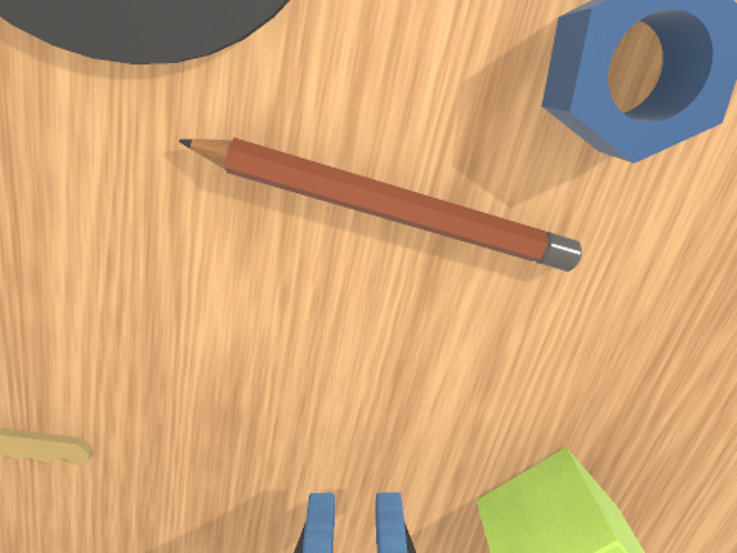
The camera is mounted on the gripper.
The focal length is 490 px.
1. When you look at this photo, can you tell me which of the two, the block at (555,512) or the nut at (679,89), is positioned farther away from the camera that took it?
block
2. The surface at (364,526) and the block at (555,512): distance? (in centimeters) Leave out the unit.
6.3
3. Say how far the surface at (639,527) is from the nut at (679,89). (in centimeters) Leave out the unit.
14.5
4. Can you tell how far the pencil at (387,201) is from the camera? (in centimeters) Leave out the unit.
11.3
5. Which sits in front relative to the camera, the surface at (664,246) or the surface at (639,527)?
surface at (664,246)
